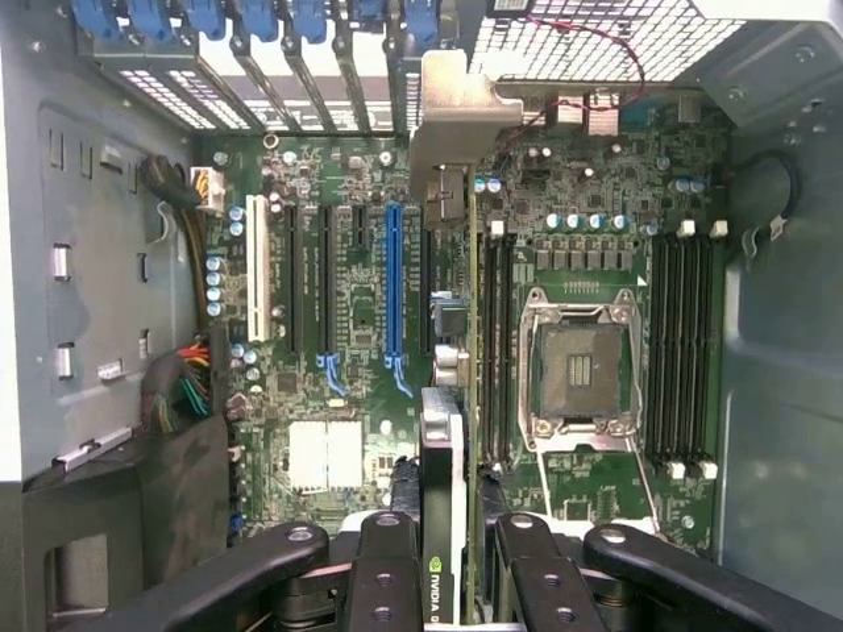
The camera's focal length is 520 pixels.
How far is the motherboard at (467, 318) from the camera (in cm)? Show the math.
True size ≈ 31.5 cm
Edges: (209, 309), (717, 327)
Apparent size = √((717 - 209)² + (327 - 309)²) = 508 px
Depth = focal length × true size / apparent size = 520 × 31.5 / 508 = 32.2 cm
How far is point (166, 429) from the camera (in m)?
0.253
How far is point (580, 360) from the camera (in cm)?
32.4
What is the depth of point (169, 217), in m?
0.274
